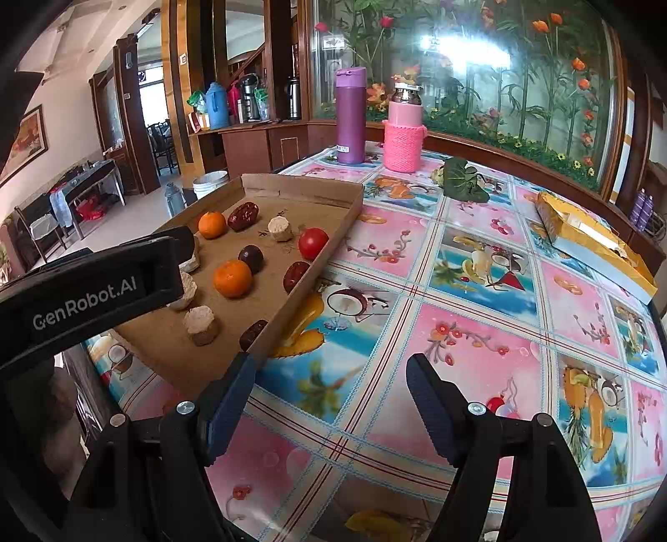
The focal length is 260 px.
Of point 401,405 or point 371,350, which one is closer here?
point 401,405

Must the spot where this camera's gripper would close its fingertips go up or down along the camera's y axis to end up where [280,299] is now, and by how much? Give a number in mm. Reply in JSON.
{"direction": "up", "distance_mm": 27}

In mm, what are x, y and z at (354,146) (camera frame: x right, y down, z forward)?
(52, -299, 480)

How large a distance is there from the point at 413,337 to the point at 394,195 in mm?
266

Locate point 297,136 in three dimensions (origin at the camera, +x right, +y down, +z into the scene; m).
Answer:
(-0.195, -0.912, 1.345)

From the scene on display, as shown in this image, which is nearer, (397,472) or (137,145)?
(397,472)

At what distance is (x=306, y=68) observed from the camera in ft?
3.467

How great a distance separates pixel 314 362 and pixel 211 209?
275 millimetres

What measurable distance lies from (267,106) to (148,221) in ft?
5.550

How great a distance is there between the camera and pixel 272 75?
114.5 cm

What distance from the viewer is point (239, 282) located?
20.2cm

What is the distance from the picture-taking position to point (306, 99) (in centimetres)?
120.6

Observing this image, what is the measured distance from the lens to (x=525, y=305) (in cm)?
20.4

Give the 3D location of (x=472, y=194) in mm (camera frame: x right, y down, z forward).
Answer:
(256, -166, 386)

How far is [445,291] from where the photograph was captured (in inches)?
8.75

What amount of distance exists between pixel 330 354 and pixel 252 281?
0.104 m

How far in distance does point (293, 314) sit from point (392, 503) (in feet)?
0.504

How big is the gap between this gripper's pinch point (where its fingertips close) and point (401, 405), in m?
0.062

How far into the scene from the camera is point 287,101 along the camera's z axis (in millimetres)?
1322

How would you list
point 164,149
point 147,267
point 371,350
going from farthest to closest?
point 164,149
point 371,350
point 147,267

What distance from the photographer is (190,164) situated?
181.8 centimetres

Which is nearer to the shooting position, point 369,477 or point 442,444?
point 442,444

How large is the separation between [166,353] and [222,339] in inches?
2.06

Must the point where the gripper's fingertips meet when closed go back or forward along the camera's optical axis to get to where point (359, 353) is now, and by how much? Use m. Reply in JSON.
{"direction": "forward", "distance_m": 0.049}

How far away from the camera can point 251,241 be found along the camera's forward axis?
0.279 meters

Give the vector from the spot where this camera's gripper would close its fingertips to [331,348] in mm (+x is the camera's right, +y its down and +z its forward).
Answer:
(0, 7, 53)

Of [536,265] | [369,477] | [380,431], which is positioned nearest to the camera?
[369,477]
